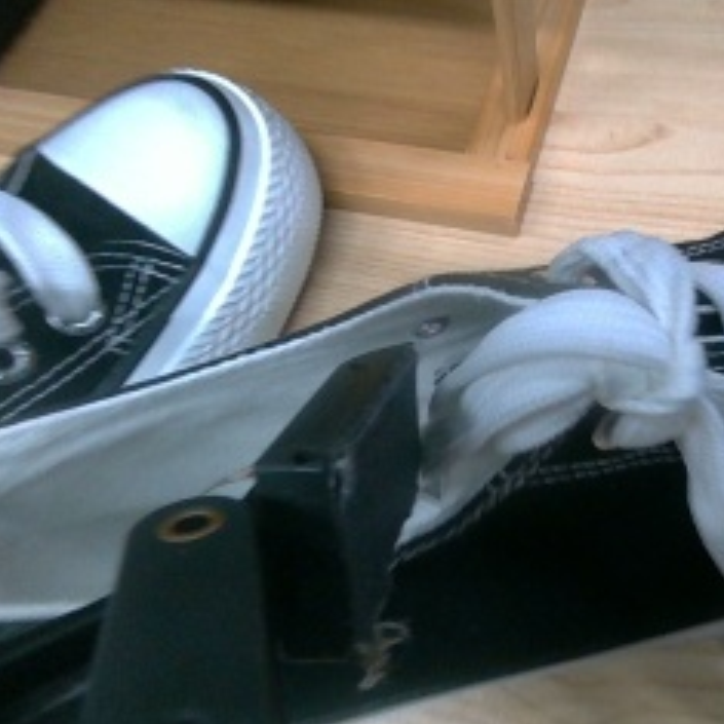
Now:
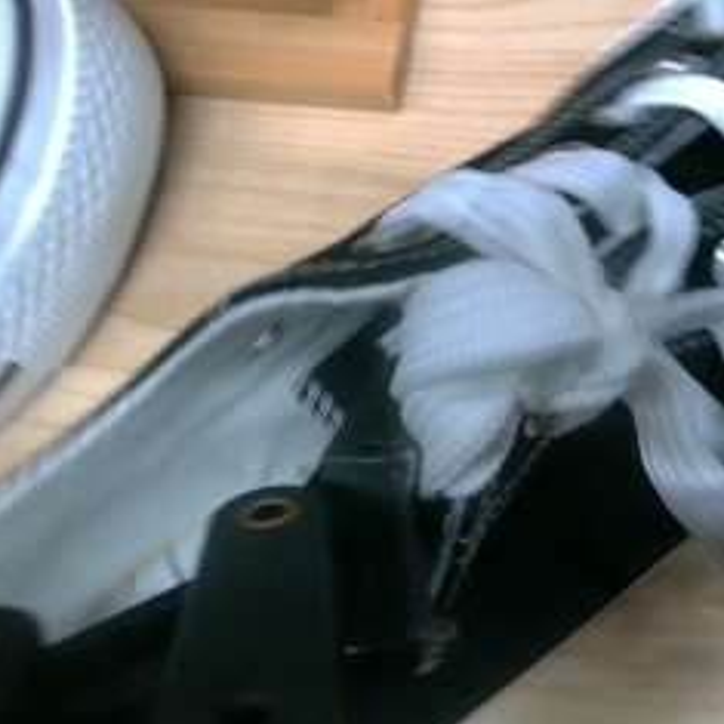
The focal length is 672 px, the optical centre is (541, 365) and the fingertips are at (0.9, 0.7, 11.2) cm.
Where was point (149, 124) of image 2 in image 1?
[309, 234]
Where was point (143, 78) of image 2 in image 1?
[311, 198]
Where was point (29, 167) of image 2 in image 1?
[219, 268]
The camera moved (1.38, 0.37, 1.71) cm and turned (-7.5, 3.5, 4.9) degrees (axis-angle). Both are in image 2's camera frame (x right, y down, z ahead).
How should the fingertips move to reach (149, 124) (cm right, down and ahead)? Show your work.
Match in image 1: (309, 234)
Lens distortion: small
With the camera's turn undone = (309, 234) rotated by (7.5, -3.5, -4.9) degrees = (238, 159)
Shift in x = 238 − 149 = 89 px
Pixels from centre = 238 − 541 = -303 px
Depth = (focal length × move right − pixels from centre × move ahead) ÷ shift = (672 × 1.38 − (-303) × 1.71) ÷ 89 = (927.36 − (-518.13)) ÷ 89 = 1445.49 ÷ 89 = 16.2 cm
Right of the camera = (x − centre x) × depth ÷ focal length = (149 − 541) × 16.2 ÷ 672 = -9.4 cm
Down from the camera = (y − centre y) × depth ÷ focal length = (124 − 365) × 16.2 ÷ 672 = -5.8 cm
From the fingertips = (right, down, depth) − fingertips = (-9.4, -5.8, 16.2) − (0.9, 0.7, 11.2) = (-10.3, -6.5, 5.0) cm
Would the fingertips close on that exact spot? no
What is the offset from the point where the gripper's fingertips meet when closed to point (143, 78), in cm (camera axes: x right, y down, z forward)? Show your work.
Match in image 1: (311, 198)
Lens distortion: small
With the camera's turn undone = (311, 198) rotated by (7.5, -3.5, -4.9) degrees = (235, 119)
Shift in x = 235 − 143 = 92 px
Pixels from centre = 235 − 541 = -306 px
Depth = (focal length × move right − pixels from centre × move ahead) ÷ shift = (672 × 1.38 − (-306) × 1.71) ÷ 92 = (927.36 − (-523.26)) ÷ 92 = 1450.62 ÷ 92 = 15.8 cm
Right of the camera ≈ -9.5 cm
Down from the camera ≈ -6.8 cm
From the fingertips = (right, down, depth) − fingertips = (-9.5, -6.8, 15.8) − (0.9, 0.7, 11.2) = (-10.4, -7.5, 4.6) cm
Would the fingertips close on that exact spot? no
